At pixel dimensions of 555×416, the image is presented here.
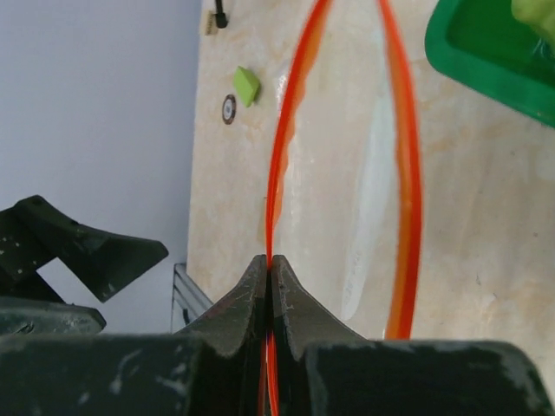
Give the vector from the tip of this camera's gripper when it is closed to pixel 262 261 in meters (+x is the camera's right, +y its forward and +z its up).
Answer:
(-0.003, -0.017, 0.003)

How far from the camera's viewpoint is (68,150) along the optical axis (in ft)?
1.98

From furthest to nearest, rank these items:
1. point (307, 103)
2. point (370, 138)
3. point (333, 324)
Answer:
1. point (307, 103)
2. point (370, 138)
3. point (333, 324)

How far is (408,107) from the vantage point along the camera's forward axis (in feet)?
0.82

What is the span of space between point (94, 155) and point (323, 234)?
0.47 meters

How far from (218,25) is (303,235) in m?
0.33

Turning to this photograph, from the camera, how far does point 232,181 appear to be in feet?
1.64

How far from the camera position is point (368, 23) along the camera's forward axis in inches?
11.13

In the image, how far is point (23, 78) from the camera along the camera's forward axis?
557 millimetres

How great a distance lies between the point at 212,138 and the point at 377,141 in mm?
336

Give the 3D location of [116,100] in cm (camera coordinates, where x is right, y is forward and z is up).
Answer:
(-26.7, 62.4, 17.9)

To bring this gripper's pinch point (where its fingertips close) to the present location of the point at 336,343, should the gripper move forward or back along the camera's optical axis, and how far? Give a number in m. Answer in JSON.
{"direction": "back", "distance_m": 0.115}

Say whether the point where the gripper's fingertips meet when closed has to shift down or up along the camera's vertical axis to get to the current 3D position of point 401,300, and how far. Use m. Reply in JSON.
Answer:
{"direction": "down", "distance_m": 0.042}

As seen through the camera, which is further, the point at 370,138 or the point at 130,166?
the point at 130,166

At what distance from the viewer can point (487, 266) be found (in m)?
0.20

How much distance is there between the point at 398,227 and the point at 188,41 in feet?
1.83

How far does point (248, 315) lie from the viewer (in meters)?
0.09

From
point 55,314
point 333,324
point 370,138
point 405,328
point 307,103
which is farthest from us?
point 307,103

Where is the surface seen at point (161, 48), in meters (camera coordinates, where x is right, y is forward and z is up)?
(-0.197, 0.641, 0.273)

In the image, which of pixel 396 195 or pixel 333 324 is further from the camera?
pixel 396 195

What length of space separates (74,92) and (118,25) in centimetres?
12.9

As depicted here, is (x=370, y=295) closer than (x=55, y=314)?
No

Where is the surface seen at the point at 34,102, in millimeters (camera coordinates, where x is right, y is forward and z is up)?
(-369, 569, 160)

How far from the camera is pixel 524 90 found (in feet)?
0.43

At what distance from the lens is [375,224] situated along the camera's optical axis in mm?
278

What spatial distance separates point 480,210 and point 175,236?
600 mm

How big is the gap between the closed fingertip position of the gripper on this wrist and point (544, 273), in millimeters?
137
